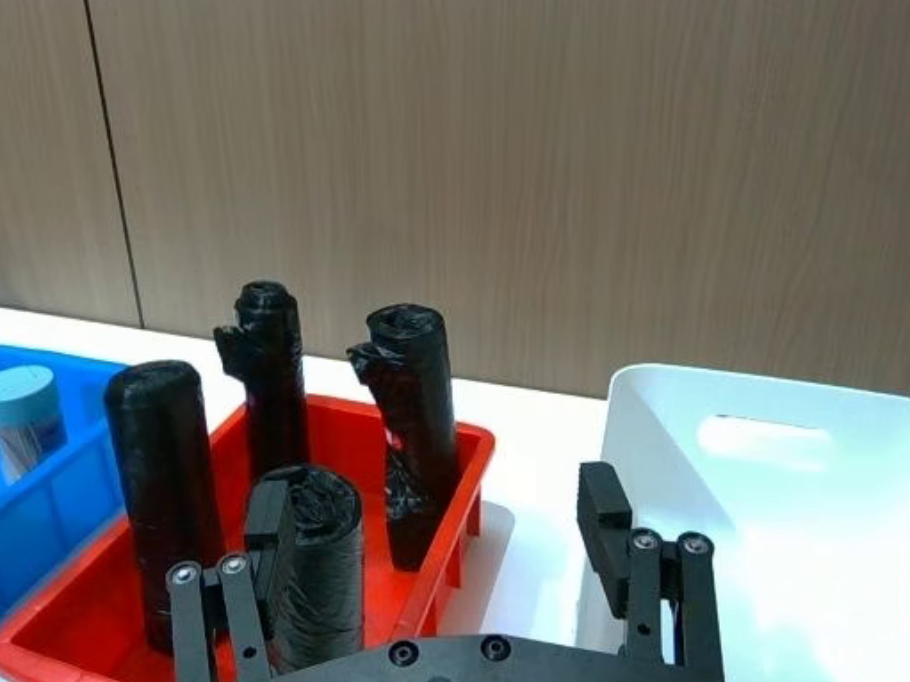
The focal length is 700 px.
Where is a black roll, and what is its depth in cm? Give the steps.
Pixel: (155, 401)
Edges: (127, 512), (215, 497)
Apparent span = sqrt((215 - 127)^2 + (512 - 497)^2) = 89 px
Actual span: about 4.2 cm
Depth = focal length * actual span / apparent span = 700 * 4.2 / 89 = 33.0 cm
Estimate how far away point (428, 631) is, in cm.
36.5
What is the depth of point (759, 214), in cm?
53.5
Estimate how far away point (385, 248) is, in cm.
64.0
